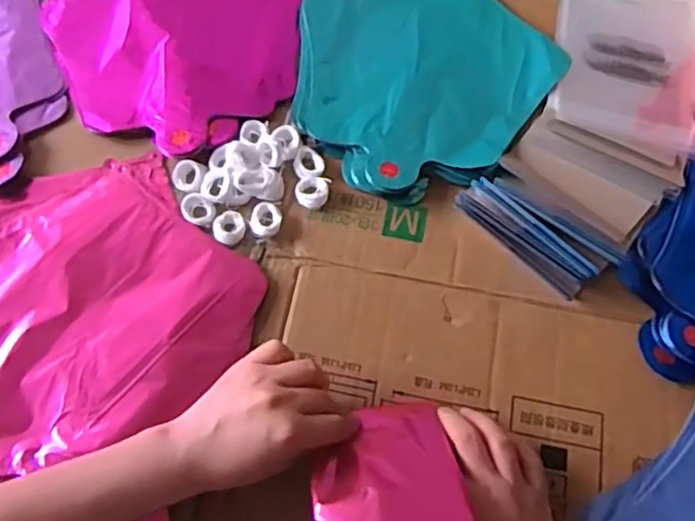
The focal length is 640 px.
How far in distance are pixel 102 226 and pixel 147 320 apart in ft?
0.307

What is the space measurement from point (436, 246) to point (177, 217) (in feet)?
0.693

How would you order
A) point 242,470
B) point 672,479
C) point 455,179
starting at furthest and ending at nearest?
point 455,179 → point 672,479 → point 242,470

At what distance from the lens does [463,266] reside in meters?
0.517

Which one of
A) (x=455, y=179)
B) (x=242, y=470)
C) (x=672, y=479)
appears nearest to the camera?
(x=242, y=470)

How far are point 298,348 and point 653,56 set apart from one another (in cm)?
42.2

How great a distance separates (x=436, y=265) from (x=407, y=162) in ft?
0.290

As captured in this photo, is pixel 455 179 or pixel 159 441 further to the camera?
pixel 455 179

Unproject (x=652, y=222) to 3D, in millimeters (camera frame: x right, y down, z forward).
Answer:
(247, -31, 536)

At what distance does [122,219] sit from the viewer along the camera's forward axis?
514 mm

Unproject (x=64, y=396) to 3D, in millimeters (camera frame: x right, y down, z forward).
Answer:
(-203, 98, 454)

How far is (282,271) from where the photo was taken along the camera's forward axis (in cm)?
50.9

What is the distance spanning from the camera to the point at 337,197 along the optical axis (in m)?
0.540

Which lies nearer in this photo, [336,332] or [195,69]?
[336,332]

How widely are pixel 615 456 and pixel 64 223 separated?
1.494 ft

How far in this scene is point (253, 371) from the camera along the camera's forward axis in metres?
0.422

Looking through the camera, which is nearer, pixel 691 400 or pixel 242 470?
pixel 242 470

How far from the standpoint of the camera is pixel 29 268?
49.2cm

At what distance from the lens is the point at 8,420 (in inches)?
17.52

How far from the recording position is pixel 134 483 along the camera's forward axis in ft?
1.255

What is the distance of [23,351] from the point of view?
467mm

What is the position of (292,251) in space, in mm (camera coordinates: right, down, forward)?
(-44, -7, 517)

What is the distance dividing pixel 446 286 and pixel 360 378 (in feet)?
0.329
